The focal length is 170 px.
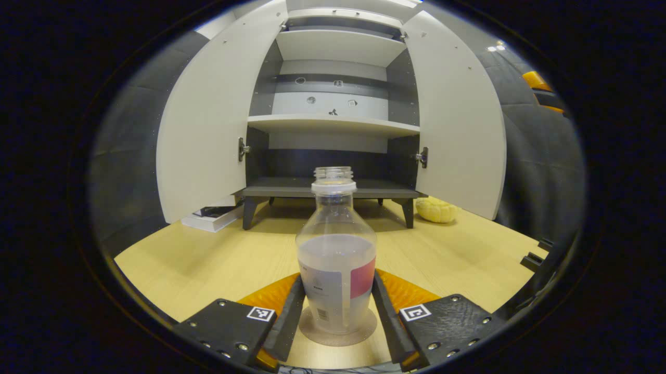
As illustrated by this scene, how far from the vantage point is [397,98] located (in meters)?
0.570

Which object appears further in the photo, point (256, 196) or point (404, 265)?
point (256, 196)

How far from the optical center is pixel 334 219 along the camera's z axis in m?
0.119

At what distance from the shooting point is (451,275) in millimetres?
246

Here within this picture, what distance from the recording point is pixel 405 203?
0.492 metres

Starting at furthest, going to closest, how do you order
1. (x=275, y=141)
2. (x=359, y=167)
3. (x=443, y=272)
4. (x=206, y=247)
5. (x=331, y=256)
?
(x=359, y=167), (x=275, y=141), (x=206, y=247), (x=443, y=272), (x=331, y=256)

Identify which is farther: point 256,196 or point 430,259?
point 256,196

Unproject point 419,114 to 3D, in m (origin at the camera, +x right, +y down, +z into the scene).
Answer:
(0.279, -0.273, 0.431)

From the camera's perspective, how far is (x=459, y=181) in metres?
0.291

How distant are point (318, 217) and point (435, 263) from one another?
14.12 inches

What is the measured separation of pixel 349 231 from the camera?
4.54 inches

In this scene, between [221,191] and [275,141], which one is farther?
[275,141]

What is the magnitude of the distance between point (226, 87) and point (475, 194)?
0.560 metres

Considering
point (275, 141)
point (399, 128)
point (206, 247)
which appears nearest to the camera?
point (206, 247)

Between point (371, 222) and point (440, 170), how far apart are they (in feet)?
0.981

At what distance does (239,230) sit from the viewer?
0.433 metres

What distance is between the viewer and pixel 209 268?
240 mm

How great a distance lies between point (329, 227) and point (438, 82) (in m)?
0.494

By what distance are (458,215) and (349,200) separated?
77.2 cm

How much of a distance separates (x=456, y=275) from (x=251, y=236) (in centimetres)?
53.7

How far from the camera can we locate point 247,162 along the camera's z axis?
416mm

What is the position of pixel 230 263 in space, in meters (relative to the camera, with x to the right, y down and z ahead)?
(-0.222, 0.184, 0.278)

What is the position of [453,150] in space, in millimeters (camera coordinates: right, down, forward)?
(281, -101, 303)
